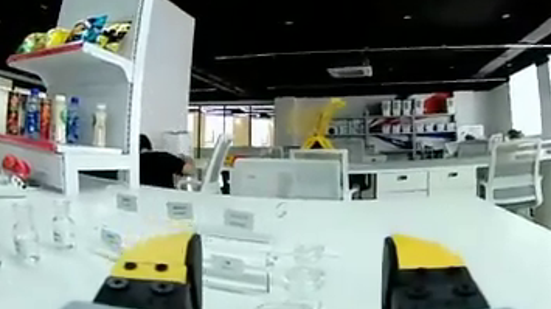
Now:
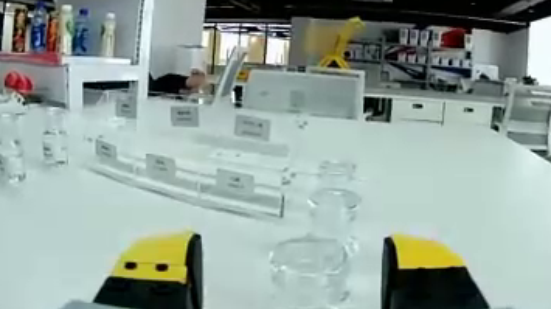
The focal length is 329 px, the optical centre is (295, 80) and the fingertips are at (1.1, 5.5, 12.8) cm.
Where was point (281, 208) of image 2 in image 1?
[267, 285]
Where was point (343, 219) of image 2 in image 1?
[311, 288]
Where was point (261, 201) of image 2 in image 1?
[250, 279]
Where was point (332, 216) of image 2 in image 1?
[303, 287]
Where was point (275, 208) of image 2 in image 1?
[262, 285]
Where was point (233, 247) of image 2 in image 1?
out of view
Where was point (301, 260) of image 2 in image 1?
out of view
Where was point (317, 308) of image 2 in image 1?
out of view
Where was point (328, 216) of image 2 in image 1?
[301, 287]
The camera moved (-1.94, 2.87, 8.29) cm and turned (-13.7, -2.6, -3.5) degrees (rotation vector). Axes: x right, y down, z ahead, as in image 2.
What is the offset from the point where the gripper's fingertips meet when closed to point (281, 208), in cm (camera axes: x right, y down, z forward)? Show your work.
Match in image 1: (267, 285)
Lens distortion: too large to triangulate
Depth: about 37.5 cm
Right of the camera: about -1.7 cm
Down from the camera: about 15.5 cm
From the fingertips = (right, down, depth) - fingertips = (-1.7, 15.5, 37.5) - (1.1, 5.5, 12.8) = (-2.8, 10.0, 24.7) cm
Between the fingers? no
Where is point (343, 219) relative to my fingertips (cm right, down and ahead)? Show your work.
Match in image 1: (311, 288)
Lens distortion: too large to triangulate
Depth: about 21.3 cm
Right of the camera: about 3.3 cm
Down from the camera: about 9.7 cm
From the fingertips = (right, down, depth) - fingertips = (3.3, 9.7, 21.3) - (1.1, 5.5, 12.8) = (2.2, 4.2, 8.5) cm
Between the fingers? no
